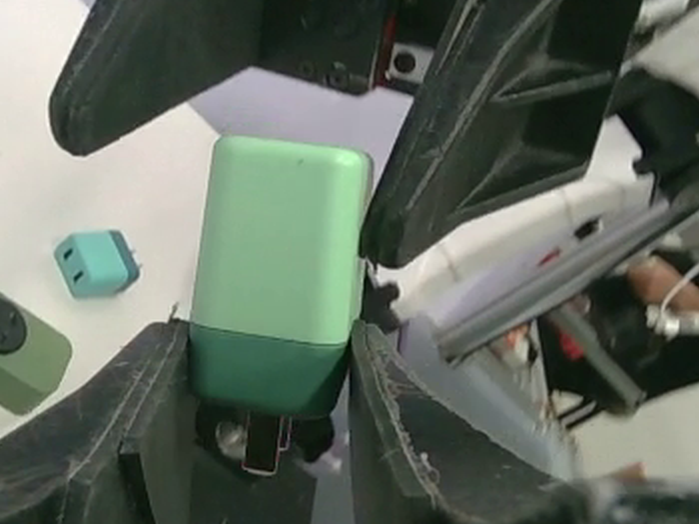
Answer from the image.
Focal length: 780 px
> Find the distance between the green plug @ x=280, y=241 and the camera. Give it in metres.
0.125 m
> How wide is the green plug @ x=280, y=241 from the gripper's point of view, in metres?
0.027 m
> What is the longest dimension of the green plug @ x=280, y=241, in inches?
2.3 in
